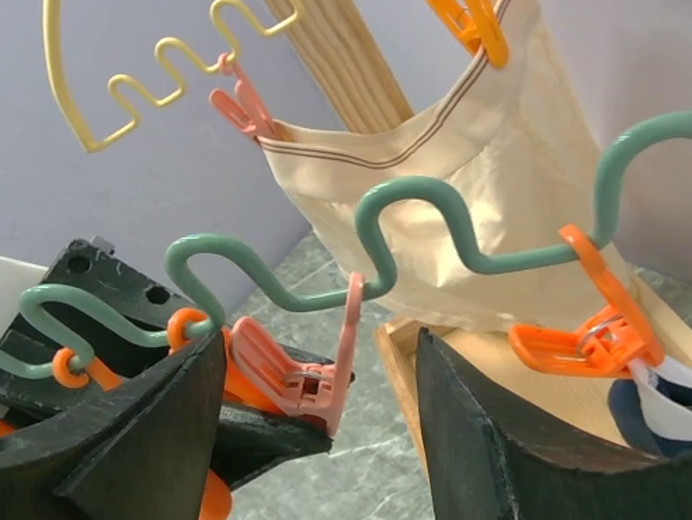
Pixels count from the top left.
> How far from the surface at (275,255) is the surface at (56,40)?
53.2 cm
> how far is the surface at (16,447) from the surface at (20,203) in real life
66.6 cm
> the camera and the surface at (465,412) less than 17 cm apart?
Yes
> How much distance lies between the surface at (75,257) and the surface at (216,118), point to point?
55.6 cm
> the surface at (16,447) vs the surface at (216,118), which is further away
The surface at (216,118)
